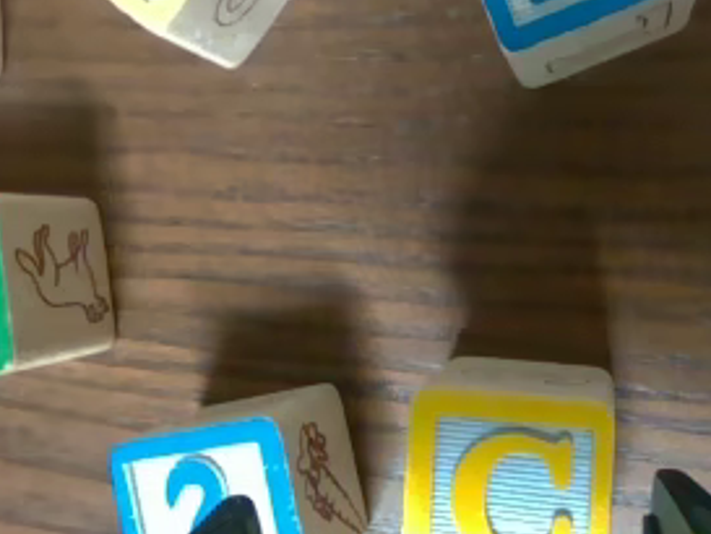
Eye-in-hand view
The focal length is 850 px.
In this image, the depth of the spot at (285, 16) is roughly 16 centimeters.
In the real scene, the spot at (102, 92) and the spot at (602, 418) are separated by 11 centimeters, point to point.
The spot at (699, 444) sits 14 centimeters from the camera.
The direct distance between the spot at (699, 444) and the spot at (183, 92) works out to 11 centimeters.
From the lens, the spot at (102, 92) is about 17 centimeters away.
